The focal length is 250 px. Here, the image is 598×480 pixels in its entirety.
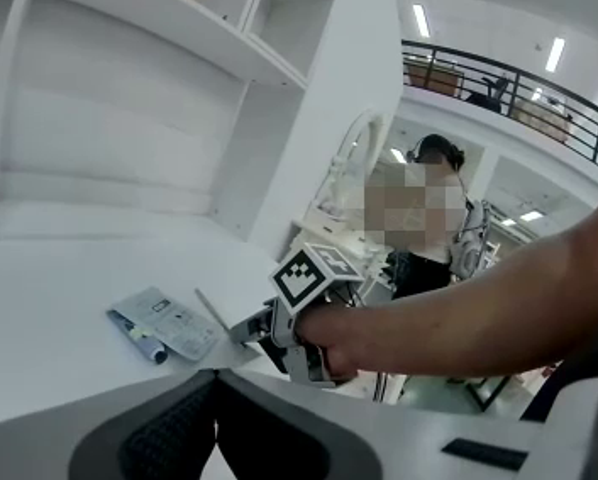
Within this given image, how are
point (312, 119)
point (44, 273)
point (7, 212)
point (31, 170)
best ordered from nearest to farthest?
point (44, 273) → point (7, 212) → point (31, 170) → point (312, 119)

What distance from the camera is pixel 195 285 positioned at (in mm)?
463

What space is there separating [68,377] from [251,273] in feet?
1.572

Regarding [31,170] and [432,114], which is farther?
[432,114]

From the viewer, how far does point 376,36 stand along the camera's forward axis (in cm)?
141.6

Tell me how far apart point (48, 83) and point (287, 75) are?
60.1 centimetres

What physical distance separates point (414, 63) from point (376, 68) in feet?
10.726

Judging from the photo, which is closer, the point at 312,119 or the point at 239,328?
the point at 239,328

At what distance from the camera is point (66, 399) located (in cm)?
15.5

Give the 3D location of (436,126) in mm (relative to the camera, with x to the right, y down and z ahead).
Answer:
(2101, -1632, 3711)

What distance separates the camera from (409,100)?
12.656 ft

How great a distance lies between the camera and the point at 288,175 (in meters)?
1.312

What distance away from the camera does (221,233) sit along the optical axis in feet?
2.676

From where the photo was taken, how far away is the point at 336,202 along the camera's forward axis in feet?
5.721

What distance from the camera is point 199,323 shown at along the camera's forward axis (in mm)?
371

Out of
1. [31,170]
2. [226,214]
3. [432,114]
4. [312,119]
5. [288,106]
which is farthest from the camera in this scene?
[432,114]

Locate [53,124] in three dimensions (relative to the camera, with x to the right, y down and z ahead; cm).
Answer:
(-54.9, -28.9, 38.8)

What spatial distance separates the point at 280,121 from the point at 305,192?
2.598 ft

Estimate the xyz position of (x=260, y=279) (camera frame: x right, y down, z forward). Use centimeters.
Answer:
(-9.4, 9.7, 63.1)

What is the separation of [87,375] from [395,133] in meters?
5.293

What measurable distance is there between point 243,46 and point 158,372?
2.181 ft

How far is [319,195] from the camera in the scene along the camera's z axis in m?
1.679

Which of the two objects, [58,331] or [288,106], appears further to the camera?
[288,106]
